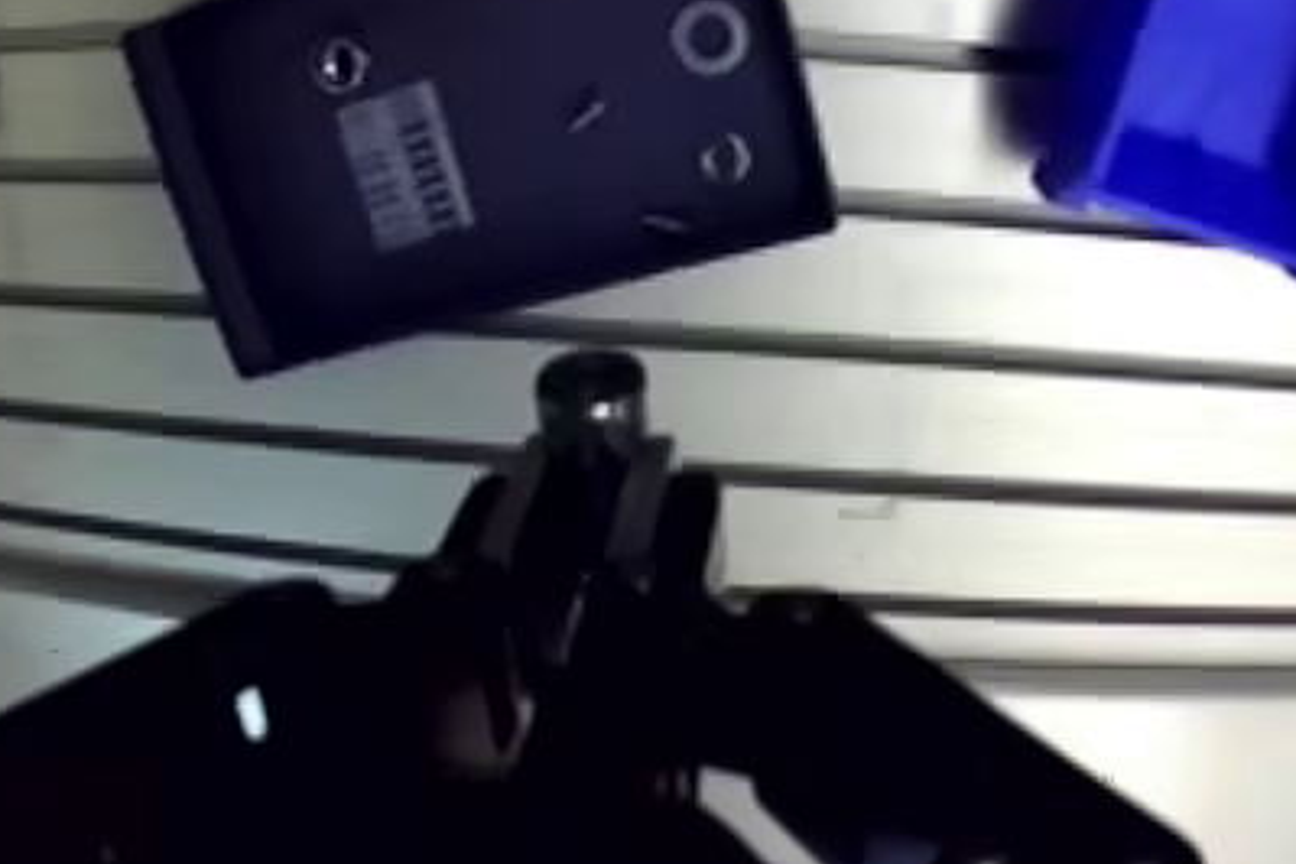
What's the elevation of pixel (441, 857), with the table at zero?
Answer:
32.3 centimeters
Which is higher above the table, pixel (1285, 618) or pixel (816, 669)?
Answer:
pixel (816, 669)
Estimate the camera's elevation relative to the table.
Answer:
39.0 centimeters
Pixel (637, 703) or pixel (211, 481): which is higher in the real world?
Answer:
pixel (637, 703)
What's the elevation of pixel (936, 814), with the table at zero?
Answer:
31.1 centimeters
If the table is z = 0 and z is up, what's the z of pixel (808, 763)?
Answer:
29.4 centimeters
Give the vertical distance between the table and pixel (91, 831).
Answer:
31.5 centimeters
